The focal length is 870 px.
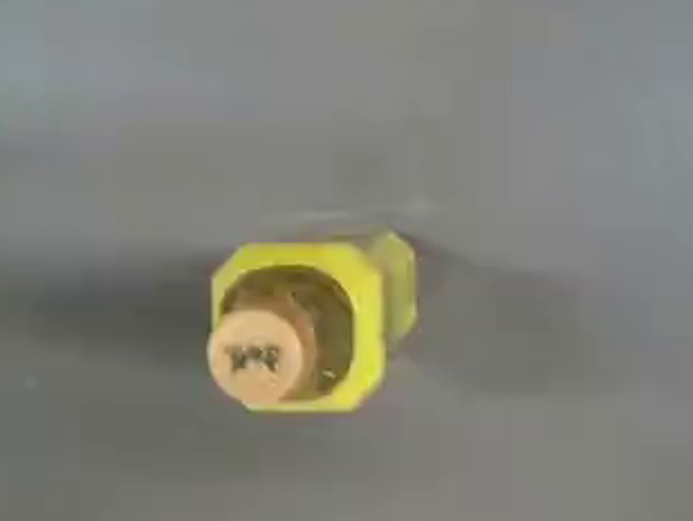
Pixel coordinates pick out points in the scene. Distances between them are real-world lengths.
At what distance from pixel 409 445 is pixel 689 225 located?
189 mm

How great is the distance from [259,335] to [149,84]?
0.256 metres

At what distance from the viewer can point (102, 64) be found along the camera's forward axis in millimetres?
480

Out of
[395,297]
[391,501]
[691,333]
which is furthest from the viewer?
[391,501]

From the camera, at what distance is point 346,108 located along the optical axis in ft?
1.514

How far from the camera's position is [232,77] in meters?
0.470

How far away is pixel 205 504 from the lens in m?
0.489

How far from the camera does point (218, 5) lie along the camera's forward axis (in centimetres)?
46.8

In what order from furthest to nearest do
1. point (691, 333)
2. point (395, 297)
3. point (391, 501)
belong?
point (391, 501) → point (691, 333) → point (395, 297)

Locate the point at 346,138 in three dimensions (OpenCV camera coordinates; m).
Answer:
(0.001, -0.064, 0.462)

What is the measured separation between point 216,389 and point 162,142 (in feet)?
0.450

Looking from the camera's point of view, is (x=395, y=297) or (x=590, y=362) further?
(x=590, y=362)

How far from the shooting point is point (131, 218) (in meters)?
0.484

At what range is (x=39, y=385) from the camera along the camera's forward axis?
49.9cm

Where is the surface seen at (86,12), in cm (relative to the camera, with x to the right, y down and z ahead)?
(-13.8, -13.2, 48.0)

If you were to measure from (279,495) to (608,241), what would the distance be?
227 millimetres

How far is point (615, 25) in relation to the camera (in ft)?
1.438

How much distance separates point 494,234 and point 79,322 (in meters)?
0.234

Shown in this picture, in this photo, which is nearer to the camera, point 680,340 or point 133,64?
point 680,340

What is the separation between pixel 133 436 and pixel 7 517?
0.092 meters

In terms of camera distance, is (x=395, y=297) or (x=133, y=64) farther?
(x=133, y=64)

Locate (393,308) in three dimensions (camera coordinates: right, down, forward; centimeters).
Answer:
(2.1, 2.2, 38.6)

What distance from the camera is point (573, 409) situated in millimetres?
454
